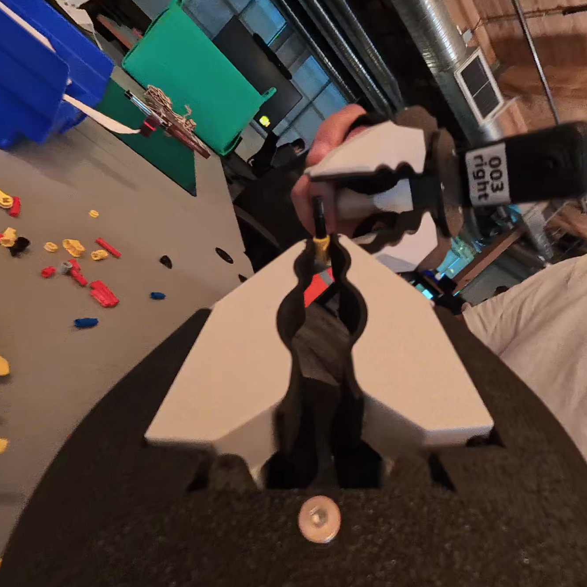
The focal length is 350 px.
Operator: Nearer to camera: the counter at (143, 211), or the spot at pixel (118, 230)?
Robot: The spot at pixel (118, 230).
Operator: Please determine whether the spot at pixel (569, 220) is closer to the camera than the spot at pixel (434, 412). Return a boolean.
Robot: False
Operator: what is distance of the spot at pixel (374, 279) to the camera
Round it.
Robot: ~10 cm.
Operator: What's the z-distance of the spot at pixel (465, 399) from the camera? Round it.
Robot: ~7 cm.
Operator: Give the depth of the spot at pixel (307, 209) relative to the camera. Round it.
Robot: ~24 cm.
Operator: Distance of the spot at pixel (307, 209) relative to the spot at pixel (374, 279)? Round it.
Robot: ~15 cm.
